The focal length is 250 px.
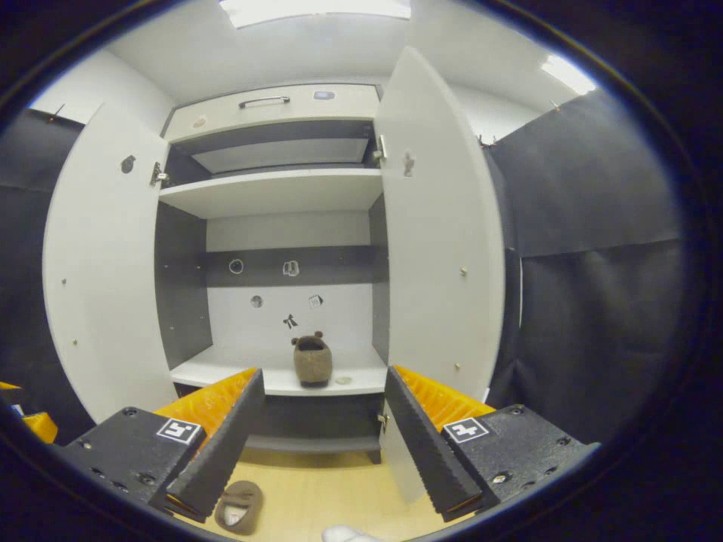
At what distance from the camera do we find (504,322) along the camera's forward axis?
0.986m

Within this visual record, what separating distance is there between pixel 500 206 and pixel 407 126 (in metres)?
0.998

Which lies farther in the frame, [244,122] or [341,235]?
[341,235]

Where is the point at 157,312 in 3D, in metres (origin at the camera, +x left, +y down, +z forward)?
(0.407, 0.094, 0.348)

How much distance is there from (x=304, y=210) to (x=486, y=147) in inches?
46.93

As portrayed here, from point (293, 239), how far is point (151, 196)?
40.8 centimetres

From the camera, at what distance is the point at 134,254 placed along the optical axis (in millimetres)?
284

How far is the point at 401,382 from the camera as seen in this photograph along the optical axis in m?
0.119

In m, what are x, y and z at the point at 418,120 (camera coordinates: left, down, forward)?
(-0.081, -0.210, 0.239)

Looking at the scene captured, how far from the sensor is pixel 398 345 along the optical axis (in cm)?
37.3

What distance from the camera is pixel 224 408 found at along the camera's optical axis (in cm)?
8.2

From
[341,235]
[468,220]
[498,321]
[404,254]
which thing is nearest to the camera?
[498,321]

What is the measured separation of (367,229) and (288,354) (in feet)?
1.506

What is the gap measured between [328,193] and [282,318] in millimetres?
403

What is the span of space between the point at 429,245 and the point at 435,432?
0.755ft

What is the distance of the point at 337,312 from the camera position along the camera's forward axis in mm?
663

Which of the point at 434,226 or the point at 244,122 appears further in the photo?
the point at 244,122

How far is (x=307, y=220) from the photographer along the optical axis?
0.664 meters

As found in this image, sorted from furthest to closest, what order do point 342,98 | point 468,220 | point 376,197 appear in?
1. point 376,197
2. point 342,98
3. point 468,220

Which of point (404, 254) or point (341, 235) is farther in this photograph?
point (341, 235)

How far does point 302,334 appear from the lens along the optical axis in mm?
645

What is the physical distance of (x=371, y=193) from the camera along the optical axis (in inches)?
21.31

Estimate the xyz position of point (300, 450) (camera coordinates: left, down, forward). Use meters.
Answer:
(0.109, 0.446, 0.372)
